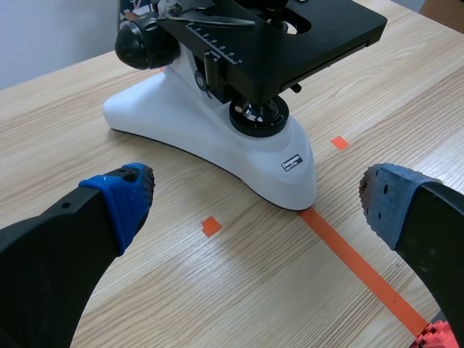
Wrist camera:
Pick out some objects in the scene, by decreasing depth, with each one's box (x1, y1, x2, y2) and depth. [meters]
orange tape: [331, 136, 349, 150]; 0.399 m
orange tape: [202, 217, 222, 238]; 0.322 m
orange tape: [299, 208, 428, 337]; 0.275 m

